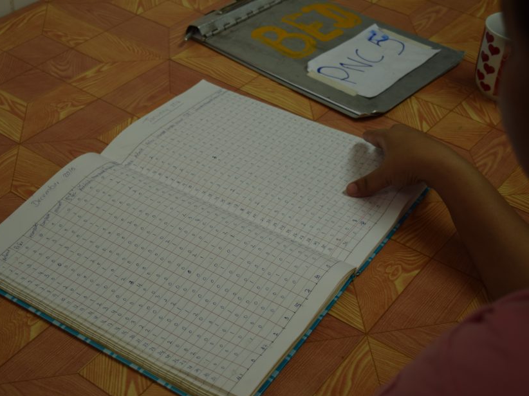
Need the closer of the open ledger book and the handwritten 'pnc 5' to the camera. open ledger book
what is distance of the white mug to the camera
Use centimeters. 113.1
